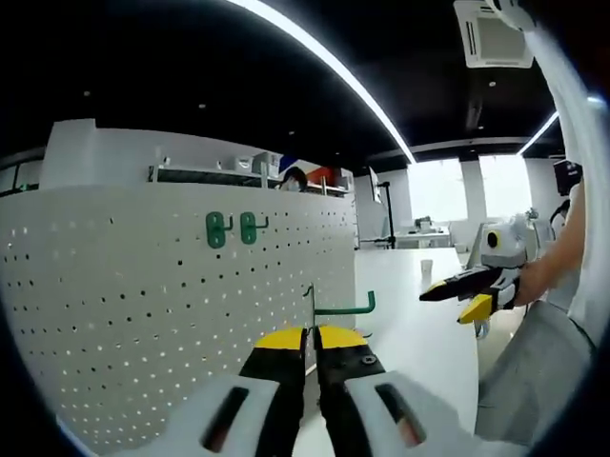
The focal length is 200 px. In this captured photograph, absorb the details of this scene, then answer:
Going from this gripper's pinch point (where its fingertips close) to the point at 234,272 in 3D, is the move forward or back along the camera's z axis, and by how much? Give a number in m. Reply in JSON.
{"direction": "forward", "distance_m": 0.127}

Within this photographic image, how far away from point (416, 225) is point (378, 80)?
9.134 feet

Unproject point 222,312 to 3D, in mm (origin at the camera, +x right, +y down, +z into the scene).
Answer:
(-110, 103, 230)

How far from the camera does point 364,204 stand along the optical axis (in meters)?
5.266

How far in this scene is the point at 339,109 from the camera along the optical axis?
2.830 meters

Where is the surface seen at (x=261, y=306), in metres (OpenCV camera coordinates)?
(-0.068, 0.109, 0.281)

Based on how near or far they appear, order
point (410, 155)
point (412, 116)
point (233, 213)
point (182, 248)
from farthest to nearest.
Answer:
point (410, 155) > point (412, 116) > point (233, 213) > point (182, 248)

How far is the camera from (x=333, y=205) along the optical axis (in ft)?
1.487

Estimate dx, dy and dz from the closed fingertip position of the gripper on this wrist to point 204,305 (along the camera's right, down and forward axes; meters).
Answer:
(-0.123, 0.038, 0.087)

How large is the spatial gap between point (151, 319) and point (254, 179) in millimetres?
2768

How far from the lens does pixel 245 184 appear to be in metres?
2.914

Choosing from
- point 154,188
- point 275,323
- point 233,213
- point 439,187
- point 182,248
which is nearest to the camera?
point 154,188

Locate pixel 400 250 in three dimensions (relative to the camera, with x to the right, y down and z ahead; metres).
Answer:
(0.903, 0.174, 1.805)

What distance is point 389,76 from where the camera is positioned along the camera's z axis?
203.7 cm

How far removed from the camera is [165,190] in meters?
0.179

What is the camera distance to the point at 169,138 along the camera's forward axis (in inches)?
80.81

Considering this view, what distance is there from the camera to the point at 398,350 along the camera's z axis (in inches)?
15.29

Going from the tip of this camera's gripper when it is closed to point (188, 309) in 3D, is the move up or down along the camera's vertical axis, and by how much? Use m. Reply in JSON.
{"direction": "down", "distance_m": 0.040}

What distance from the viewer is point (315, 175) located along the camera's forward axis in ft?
14.925

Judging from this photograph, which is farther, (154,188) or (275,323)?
(275,323)

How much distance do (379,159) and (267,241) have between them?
5.574 meters

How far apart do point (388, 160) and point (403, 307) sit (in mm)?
5425

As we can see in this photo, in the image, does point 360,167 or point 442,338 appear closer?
point 442,338

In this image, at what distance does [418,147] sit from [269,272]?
17.662ft

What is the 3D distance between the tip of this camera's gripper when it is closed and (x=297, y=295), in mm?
231

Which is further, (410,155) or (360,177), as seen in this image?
(360,177)

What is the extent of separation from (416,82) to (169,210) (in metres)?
3.451
